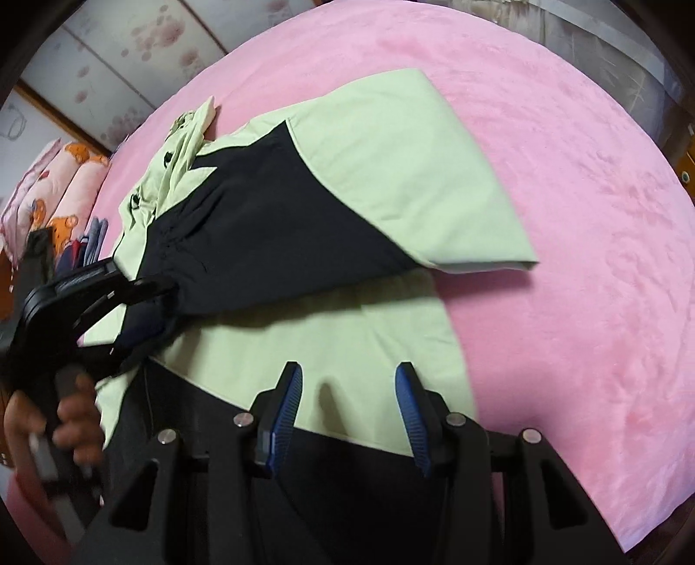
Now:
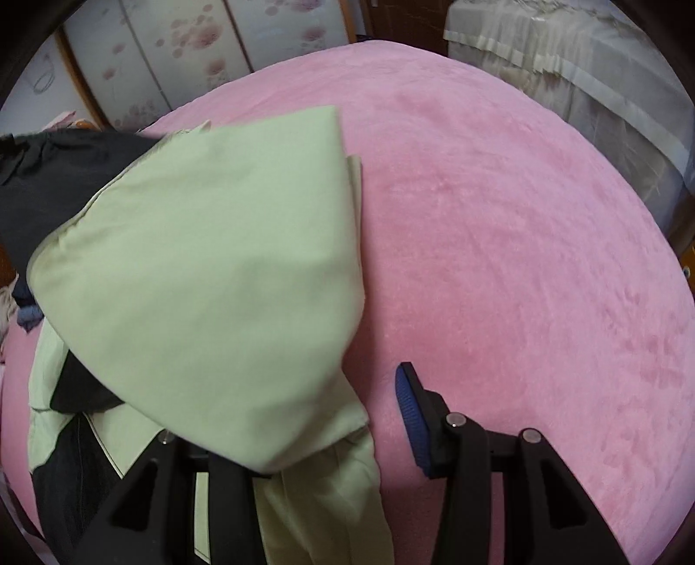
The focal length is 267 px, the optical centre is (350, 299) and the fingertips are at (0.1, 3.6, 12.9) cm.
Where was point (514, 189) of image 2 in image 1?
[489, 91]
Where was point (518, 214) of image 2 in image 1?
[494, 106]
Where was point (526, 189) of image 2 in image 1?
[499, 91]
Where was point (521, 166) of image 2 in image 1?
[493, 76]
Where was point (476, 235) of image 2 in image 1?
[463, 121]
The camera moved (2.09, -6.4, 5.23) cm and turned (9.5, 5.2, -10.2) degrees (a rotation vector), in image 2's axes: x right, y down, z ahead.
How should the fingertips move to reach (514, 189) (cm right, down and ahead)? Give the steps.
Same point in image 1: (489, 91)
Lens distortion: too large to triangulate
Depth ≈ 19.0 cm
Right of the camera ≈ 14.7 cm
Down from the camera ≈ -9.8 cm
Offset = (right, down, depth) − fingertips = (14.7, -9.8, 19.0) − (0.1, 3.6, 12.9) = (14.6, -13.4, 6.1) cm
Would the fingertips close on that exact spot? no
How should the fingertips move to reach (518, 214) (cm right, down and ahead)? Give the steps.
Same point in image 1: (494, 106)
Lens distortion: too large to triangulate
Depth ≈ 17.4 cm
Right of the camera ≈ 13.5 cm
Down from the camera ≈ -6.8 cm
Offset = (right, down, depth) − fingertips = (13.5, -6.8, 17.4) − (0.1, 3.6, 12.9) = (13.4, -10.4, 4.5) cm
Would the fingertips close on that exact spot? no
